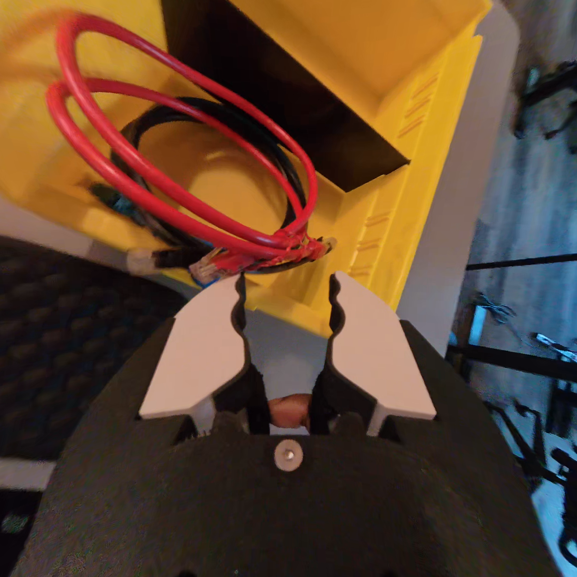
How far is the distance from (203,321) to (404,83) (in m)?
0.316

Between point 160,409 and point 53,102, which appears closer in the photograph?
point 160,409

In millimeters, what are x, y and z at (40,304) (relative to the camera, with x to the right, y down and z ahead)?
(-152, 10, 149)

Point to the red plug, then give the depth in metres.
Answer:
(206, 268), 0.119 metres

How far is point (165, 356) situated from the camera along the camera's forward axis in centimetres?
7.6

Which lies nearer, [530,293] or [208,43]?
[208,43]

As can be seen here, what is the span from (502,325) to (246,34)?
2023mm

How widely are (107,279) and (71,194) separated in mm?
54

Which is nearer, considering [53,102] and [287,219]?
[53,102]

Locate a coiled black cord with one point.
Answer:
(150, 118)

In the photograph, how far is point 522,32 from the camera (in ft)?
5.690

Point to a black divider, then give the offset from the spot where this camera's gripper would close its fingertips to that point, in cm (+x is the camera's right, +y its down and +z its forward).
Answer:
[281, 93], offset (-0.5, -13.2, 3.0)

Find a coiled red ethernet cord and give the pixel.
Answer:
(175, 193)

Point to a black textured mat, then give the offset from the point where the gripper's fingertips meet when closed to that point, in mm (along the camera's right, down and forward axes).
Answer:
(62, 343), offset (-142, 43, 8)

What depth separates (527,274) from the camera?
1.686 m

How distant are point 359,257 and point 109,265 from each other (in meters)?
0.189

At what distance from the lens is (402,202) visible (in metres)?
0.178

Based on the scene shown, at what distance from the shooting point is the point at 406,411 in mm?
62

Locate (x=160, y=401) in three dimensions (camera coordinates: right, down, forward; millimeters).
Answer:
(-34, 30, 63)

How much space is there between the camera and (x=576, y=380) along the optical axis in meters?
0.954

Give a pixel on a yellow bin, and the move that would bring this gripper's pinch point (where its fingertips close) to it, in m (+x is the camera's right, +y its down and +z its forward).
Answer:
(408, 153), offset (0.098, -0.102, 0.052)

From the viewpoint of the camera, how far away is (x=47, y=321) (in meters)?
0.150

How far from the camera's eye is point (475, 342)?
143.3 centimetres
